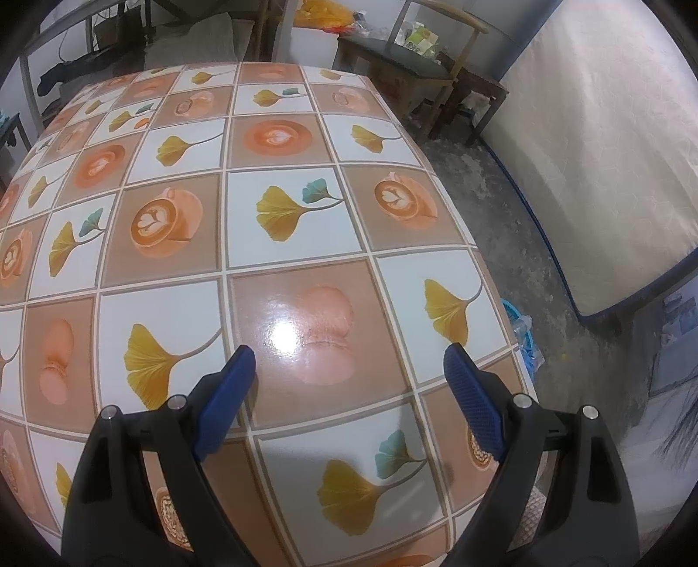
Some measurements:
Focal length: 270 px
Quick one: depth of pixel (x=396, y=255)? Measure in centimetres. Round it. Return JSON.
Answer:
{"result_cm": 20}
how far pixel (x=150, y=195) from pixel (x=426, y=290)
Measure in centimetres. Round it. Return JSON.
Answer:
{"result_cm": 23}
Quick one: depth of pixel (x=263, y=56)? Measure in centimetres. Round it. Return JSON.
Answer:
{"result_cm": 106}
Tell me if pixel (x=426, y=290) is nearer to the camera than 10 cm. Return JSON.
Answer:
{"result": false}
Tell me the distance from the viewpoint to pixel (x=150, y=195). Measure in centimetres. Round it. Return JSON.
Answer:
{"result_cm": 17}
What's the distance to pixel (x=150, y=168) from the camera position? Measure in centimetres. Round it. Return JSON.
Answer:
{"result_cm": 18}
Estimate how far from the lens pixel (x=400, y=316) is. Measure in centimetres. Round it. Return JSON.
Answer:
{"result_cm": 17}
